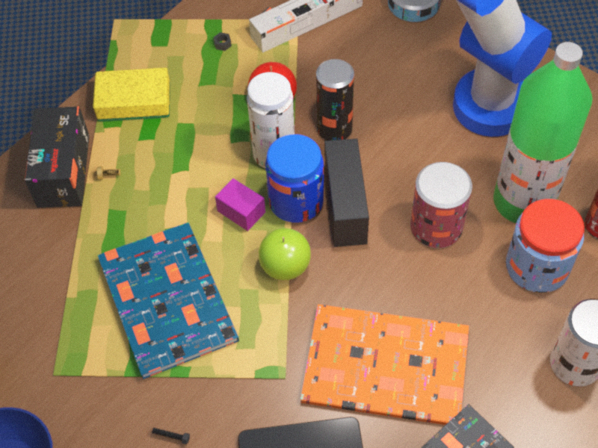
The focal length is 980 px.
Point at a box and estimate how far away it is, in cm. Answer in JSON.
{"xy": [57, 157], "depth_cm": 137.2}
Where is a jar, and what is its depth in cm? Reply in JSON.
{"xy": [294, 178], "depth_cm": 129.4}
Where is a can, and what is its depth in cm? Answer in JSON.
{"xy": [335, 99], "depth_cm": 137.4}
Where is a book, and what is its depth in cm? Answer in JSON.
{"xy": [386, 364], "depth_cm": 126.0}
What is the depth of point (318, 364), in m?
1.263
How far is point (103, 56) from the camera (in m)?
2.486
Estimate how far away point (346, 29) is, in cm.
158.6
